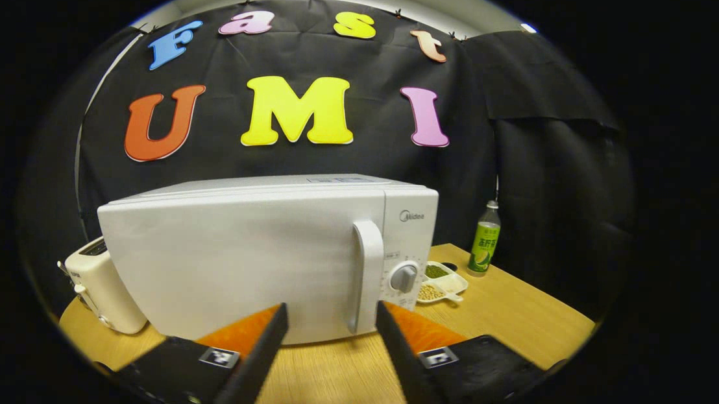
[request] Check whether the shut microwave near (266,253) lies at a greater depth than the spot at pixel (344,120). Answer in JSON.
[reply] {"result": false}
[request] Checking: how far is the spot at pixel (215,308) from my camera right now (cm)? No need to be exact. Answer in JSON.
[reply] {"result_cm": 16}
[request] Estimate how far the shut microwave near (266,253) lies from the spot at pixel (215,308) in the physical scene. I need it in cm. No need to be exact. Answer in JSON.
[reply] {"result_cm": 11}
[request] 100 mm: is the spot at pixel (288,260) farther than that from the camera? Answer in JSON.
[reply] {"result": true}
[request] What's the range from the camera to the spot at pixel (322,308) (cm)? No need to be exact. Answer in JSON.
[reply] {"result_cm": 21}
